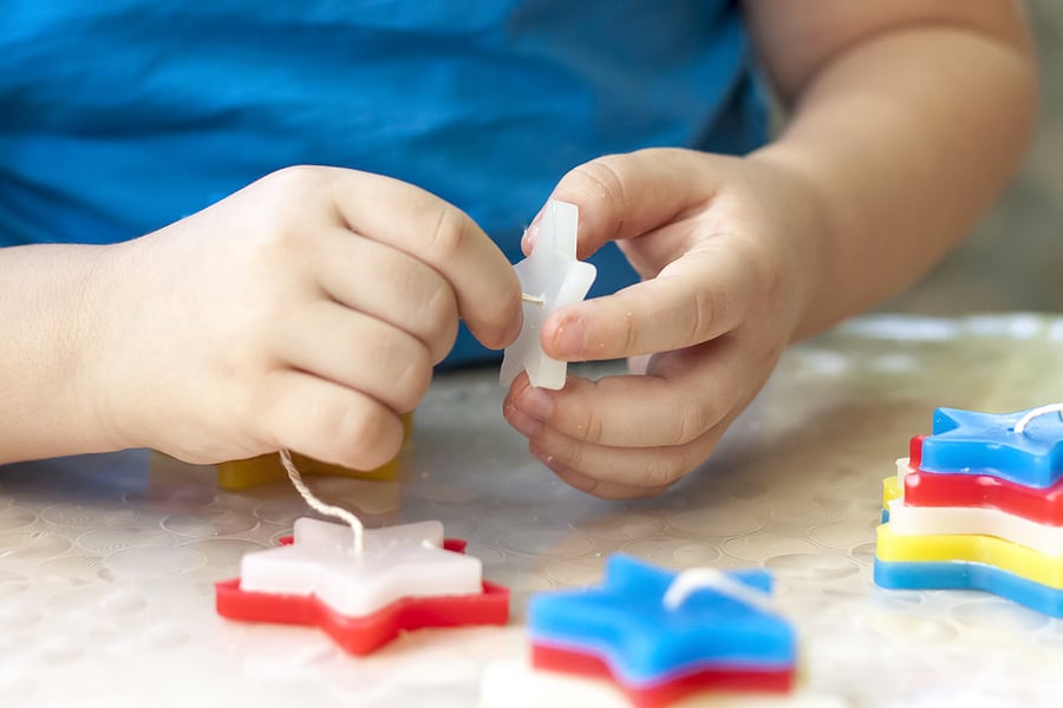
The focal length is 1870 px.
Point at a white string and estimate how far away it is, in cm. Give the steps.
Pixel: (716, 584)
Edges: (669, 585), (769, 596)
Size in pixels = √((769 − 669)² + (596 − 585)²) = 101 px
Real size ≈ 1.9 cm
Depth = focal length × real size ÷ size in pixels = 1870 × 1.9 ÷ 101 = 35.2 cm
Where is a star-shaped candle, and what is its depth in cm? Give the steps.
Pixel: (363, 584)
Edges: (219, 584), (507, 591)
Size in pixels = √((507 − 219)² + (591 − 584)²) = 288 px
Real size ≈ 6.1 cm
Depth = focal length × real size ÷ size in pixels = 1870 × 6.1 ÷ 288 = 39.6 cm
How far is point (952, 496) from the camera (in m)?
0.420
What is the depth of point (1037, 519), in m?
0.410
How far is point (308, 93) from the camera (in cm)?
56.1
